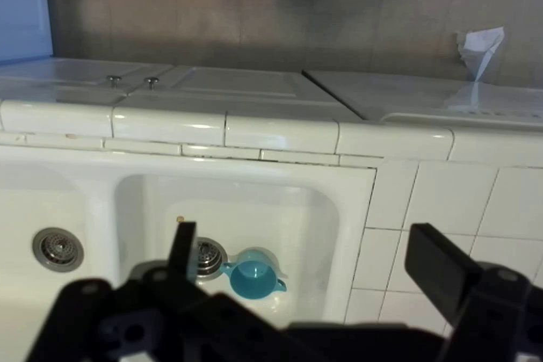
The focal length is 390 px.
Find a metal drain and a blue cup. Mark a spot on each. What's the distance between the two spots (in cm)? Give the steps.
Metal drain: at (58, 248), depth ≈ 90.4 cm
Blue cup: at (251, 273), depth ≈ 83.9 cm
Difference in the image plane ≈ 44.2 cm
Depth difference = 90.4 - 83.9 = 6.5 cm
Straight-line distance = √(difference in the image plane² + depth difference²) = √(44.2² + 6.5²) = 44.7 cm
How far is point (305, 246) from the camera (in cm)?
80.6
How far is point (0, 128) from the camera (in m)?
0.57
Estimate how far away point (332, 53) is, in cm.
114.2
